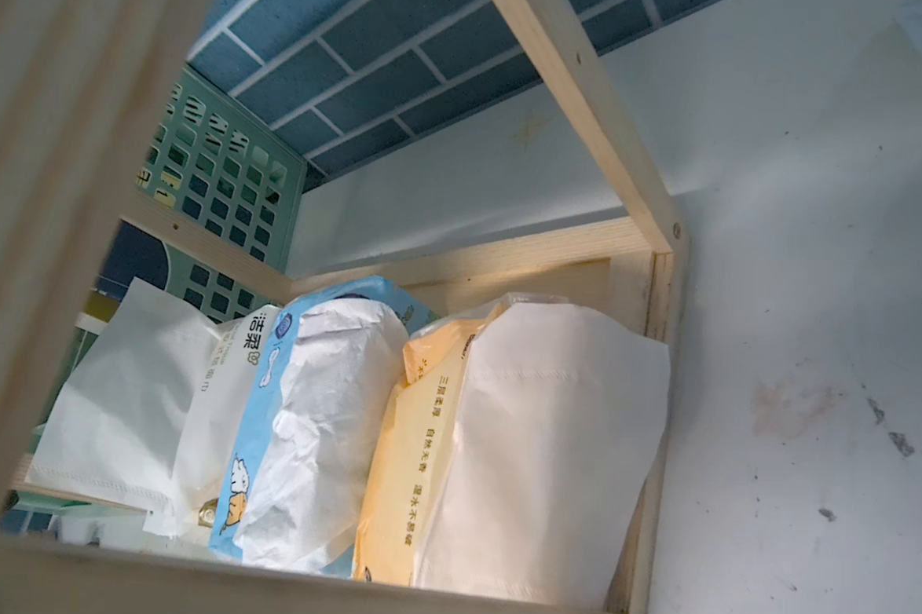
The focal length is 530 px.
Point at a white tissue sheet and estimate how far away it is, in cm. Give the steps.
Location: (558, 430)
Opposite edges: (453, 434), (643, 483)
Size in the image = √((643 - 453)² + (483 - 434)²) = 196 px
Actual size ≈ 7.6 cm
Distance from the camera = focal length · actual size / size in the image = 530 · 7.6 / 196 = 20.6 cm
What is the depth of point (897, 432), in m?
0.186
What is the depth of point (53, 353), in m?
0.071
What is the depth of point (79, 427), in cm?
30.0
